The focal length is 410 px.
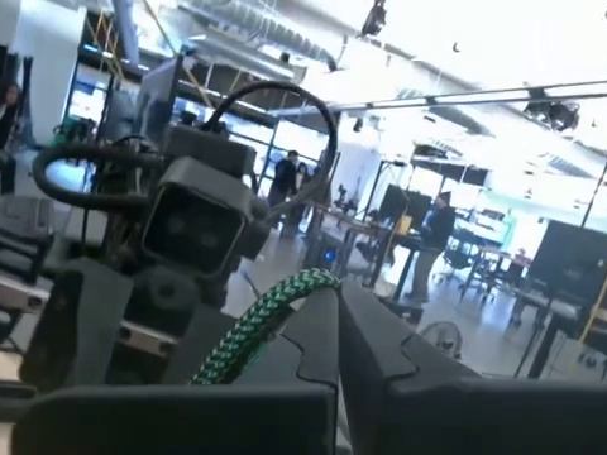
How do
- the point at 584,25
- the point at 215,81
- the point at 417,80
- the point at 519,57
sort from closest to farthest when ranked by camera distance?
the point at 584,25 < the point at 519,57 < the point at 417,80 < the point at 215,81

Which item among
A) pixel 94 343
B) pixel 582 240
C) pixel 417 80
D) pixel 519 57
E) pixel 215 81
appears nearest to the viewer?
pixel 94 343

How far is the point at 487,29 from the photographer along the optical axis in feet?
12.56

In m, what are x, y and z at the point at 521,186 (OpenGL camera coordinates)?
(2.597, 0.486, -4.911)

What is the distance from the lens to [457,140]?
515.8cm

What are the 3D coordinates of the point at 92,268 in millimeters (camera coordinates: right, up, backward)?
(-87, -17, -168)

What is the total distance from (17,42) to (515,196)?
20.394 feet

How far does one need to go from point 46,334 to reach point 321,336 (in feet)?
0.47

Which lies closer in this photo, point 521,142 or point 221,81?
point 521,142

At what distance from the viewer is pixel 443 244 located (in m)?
5.01

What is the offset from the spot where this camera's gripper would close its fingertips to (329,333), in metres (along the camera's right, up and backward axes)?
(-0.004, 0.000, 0.034)

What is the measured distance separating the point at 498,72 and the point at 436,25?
89.4 centimetres

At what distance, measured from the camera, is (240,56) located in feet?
17.73

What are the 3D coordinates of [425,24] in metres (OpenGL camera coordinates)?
(1.215, 2.021, -4.107)

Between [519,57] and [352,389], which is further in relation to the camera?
[519,57]

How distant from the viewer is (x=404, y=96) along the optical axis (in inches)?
188.70

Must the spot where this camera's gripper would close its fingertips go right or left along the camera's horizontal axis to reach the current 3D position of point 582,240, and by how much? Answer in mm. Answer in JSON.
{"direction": "right", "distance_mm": 1712}

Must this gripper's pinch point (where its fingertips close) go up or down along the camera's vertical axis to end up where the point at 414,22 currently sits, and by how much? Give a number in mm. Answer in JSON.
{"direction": "up", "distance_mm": 2077}

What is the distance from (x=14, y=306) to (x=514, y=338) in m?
5.44

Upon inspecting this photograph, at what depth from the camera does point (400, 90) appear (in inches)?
188.99

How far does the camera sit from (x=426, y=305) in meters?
4.85

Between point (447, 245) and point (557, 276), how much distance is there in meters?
2.39

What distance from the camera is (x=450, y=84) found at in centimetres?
468.7

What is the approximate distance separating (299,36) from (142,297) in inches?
196.14

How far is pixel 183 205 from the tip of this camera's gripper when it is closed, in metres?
0.11

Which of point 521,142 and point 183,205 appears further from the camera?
point 521,142

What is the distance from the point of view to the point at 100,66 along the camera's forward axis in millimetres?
5123
